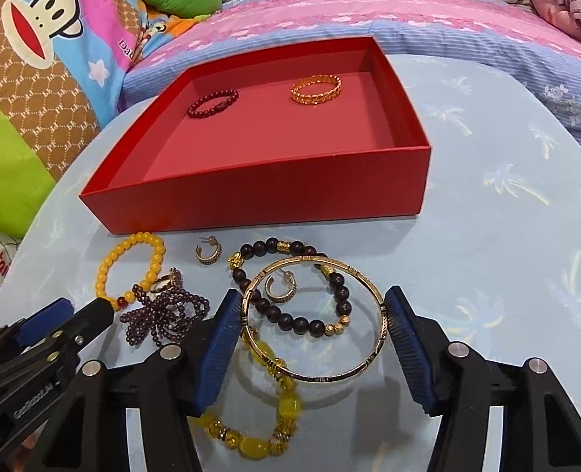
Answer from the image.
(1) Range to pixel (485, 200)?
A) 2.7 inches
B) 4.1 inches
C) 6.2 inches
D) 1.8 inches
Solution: C)
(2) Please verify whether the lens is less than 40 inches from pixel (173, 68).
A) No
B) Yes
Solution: B)
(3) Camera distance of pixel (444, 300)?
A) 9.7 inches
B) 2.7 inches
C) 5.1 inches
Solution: C)
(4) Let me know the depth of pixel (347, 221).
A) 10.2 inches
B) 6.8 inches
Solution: B)
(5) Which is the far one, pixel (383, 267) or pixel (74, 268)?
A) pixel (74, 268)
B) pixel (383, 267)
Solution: A)
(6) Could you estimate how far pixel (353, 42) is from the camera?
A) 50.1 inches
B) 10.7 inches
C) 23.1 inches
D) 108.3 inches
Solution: B)
